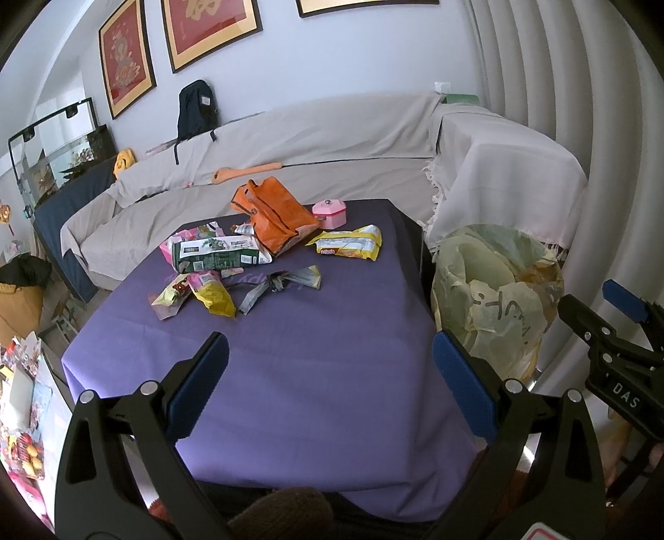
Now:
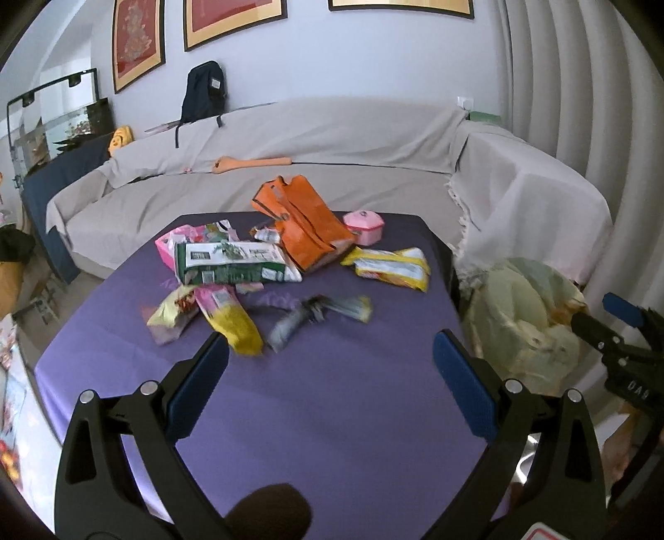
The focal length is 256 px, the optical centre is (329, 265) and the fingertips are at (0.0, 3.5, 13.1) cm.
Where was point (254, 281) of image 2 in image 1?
[235, 266]
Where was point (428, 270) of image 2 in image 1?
[380, 242]
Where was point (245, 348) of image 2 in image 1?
[218, 310]
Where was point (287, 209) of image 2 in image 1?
[256, 205]
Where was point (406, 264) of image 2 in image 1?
[358, 239]
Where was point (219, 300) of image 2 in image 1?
[204, 280]
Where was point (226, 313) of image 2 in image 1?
[207, 287]
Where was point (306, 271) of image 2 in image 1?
[276, 254]
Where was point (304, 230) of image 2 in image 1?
[271, 220]
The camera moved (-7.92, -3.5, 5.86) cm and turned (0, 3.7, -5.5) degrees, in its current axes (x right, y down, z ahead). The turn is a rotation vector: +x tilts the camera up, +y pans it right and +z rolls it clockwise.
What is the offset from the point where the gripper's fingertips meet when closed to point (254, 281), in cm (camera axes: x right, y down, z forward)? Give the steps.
Match in image 1: (235, 266)
Lens distortion: too large to triangulate
Depth: about 33.2 cm
Right of the camera: about -10.0 cm
Down from the camera: about 2.1 cm
Offset = (right, down, depth) - fingertips = (-10.0, 2.1, 33.2) - (0.0, 3.5, 13.1) = (-10.0, -1.4, 20.1) cm
Would closing now pinch that exact spot? no
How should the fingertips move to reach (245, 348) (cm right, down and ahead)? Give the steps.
Match in image 1: (218, 310)
Lens distortion: too large to triangulate
Depth: about 21.9 cm
Right of the camera: about -7.8 cm
Down from the camera: about 7.7 cm
Offset = (right, down, depth) - fingertips = (-7.8, 7.7, 21.9) - (0.0, 3.5, 13.1) = (-7.8, 4.2, 8.8) cm
Would closing now pinch that exact spot? no
